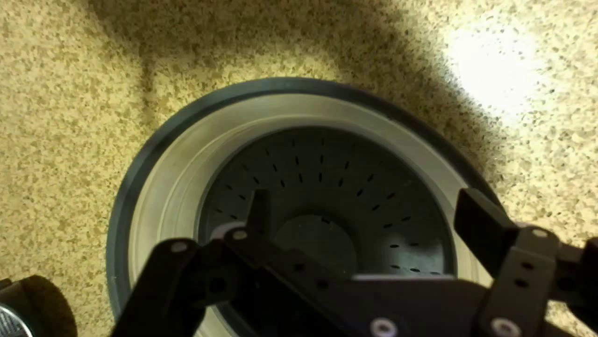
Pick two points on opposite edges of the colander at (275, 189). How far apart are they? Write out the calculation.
Actual size ~ 23.2 cm
Edge pixels: (115, 204), (477, 172)
Apparent size = sqrt((477 - 115)**2 + (204 - 172)**2) = 363 px
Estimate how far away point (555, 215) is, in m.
0.248
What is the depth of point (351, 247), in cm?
26.7
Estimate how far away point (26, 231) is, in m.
0.375
